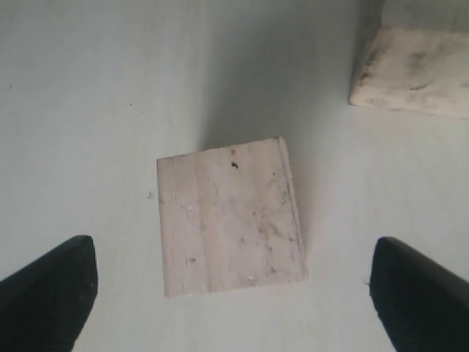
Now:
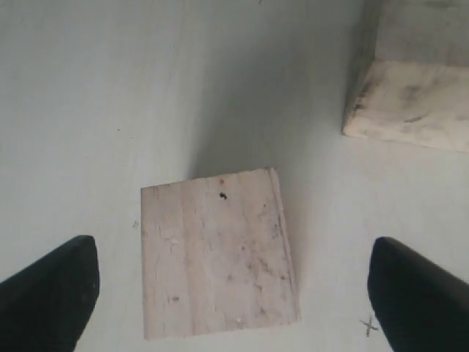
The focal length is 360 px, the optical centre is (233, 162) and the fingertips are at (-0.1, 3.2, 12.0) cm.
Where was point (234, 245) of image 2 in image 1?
[246, 211]
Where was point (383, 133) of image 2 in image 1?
[389, 102]
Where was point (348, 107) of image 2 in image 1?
[355, 76]
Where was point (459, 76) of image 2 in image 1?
[465, 42]
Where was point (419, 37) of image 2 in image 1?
[425, 4]
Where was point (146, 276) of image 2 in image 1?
[165, 239]
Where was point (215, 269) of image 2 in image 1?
[229, 233]
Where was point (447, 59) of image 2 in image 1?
[451, 26]
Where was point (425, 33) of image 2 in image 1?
[431, 0]
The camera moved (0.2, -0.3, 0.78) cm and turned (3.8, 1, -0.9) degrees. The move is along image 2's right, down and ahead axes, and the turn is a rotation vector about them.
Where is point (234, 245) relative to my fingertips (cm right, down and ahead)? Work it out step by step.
Same point in image 1: (246, 211)
Lens distortion: small
Corrected for the turn = (246, 211) rotated by (-3.8, -1, 0.9) degrees = (239, 236)
Disparity in y = 236 - 245 = -9 px, too small to triangulate
Depth by eye ≈ 13.1 cm
Right of the camera = (x - centre x) · depth / focal length = (234 - 233) · 13.1 / 360 = 0.0 cm
Down from the camera = (y - centre y) · depth / focal length = (245 - 162) · 13.1 / 360 = 3.0 cm
From the fingertips = (right, down, depth) - fingertips = (0.0, 3.0, 13.1) - (-0.1, 3.2, 12.0) = (0.1, -0.2, 1.1) cm
Between the fingers? maybe
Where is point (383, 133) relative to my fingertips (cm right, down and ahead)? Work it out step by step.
Same point in image 1: (389, 102)
Lens distortion: small
Corrected for the turn = (389, 102) rotated by (-3.8, -1, 0.9) degrees = (381, 129)
Disparity in y = 129 - 133 = -4 px, too small to triangulate
Depth by eye ≈ 20.0 cm
Right of the camera = (x - centre x) · depth / focal length = (383 - 233) · 20.0 / 360 = 8.3 cm
Down from the camera = (y - centre y) · depth / focal length = (133 - 162) · 20.0 / 360 = -1.6 cm
From the fingertips = (right, down, depth) - fingertips = (8.3, -1.6, 20.0) - (-0.1, 3.2, 12.0) = (8.4, -4.8, 8.0) cm
Between the fingers? no
